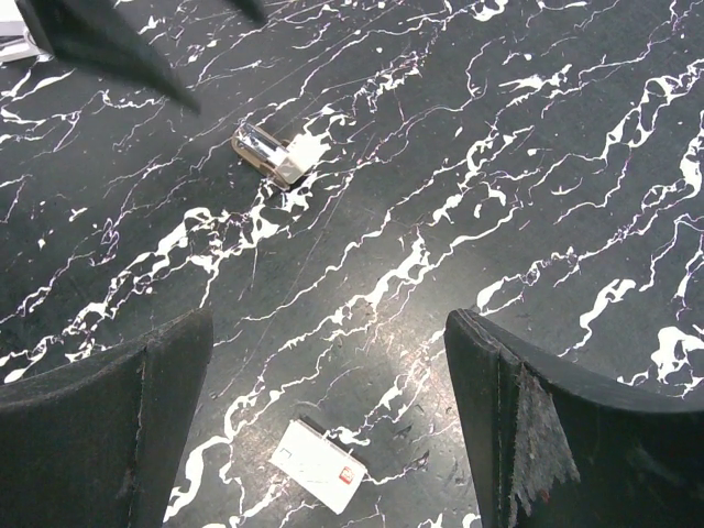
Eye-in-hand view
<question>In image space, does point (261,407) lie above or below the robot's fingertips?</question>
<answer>below</answer>
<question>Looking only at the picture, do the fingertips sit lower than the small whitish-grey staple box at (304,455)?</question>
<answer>no</answer>
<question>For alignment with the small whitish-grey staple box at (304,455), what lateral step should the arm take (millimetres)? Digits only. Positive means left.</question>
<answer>22</answer>
